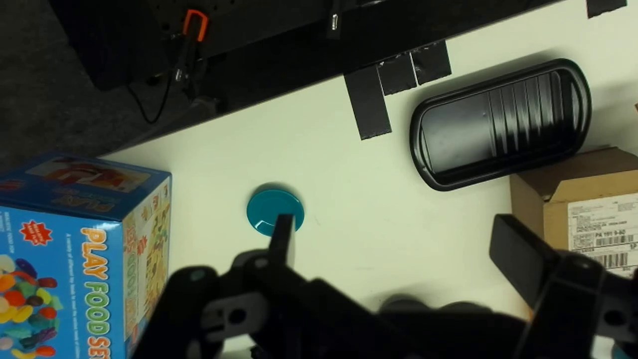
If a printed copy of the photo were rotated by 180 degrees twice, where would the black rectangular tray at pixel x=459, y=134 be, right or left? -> right
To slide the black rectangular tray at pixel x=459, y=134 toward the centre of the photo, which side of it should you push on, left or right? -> right
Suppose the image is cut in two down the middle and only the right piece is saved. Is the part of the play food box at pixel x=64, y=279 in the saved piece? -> no
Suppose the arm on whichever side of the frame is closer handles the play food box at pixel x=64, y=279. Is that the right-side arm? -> no
